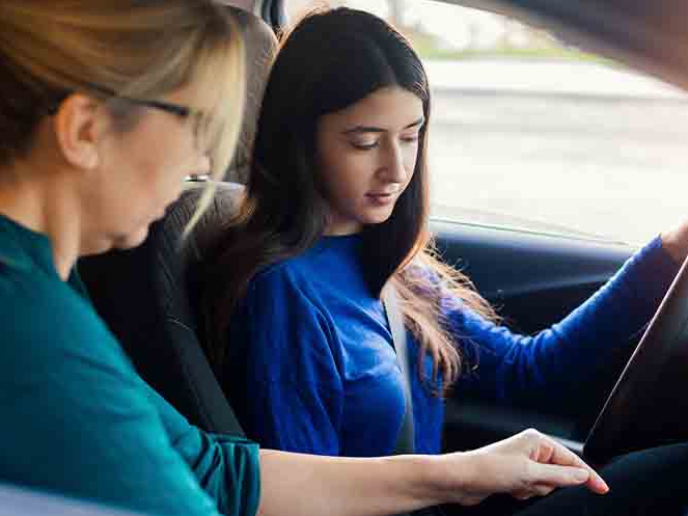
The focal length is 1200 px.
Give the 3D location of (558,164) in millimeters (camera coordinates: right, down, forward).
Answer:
(1141, -496, 6374)

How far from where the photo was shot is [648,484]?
1846 mm

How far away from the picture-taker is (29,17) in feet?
3.64

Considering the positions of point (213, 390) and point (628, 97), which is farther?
point (628, 97)

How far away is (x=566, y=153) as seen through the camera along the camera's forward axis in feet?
22.2

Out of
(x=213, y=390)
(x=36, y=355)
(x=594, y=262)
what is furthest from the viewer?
(x=594, y=262)

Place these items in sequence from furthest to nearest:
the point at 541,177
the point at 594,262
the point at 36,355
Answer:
the point at 541,177, the point at 594,262, the point at 36,355

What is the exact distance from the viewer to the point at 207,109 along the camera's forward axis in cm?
115

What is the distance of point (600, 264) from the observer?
256cm

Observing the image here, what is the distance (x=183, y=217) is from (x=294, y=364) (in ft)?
0.96

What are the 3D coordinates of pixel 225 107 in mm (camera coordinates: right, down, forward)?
(-115, -146, 1169)

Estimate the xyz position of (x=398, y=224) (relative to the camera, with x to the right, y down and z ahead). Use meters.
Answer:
(0.09, -0.05, 1.92)

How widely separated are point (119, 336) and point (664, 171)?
15.9ft

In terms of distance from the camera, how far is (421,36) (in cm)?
199

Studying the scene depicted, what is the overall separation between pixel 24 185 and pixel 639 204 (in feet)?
14.5

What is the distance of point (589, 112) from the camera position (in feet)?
27.0

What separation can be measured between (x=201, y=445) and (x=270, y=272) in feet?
1.26

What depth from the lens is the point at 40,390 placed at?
1.01 m

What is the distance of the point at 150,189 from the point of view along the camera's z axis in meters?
1.15

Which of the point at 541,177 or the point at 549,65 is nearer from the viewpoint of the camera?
the point at 541,177

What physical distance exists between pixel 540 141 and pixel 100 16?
6241mm

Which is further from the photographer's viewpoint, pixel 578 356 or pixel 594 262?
pixel 594 262

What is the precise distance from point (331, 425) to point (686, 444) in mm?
606
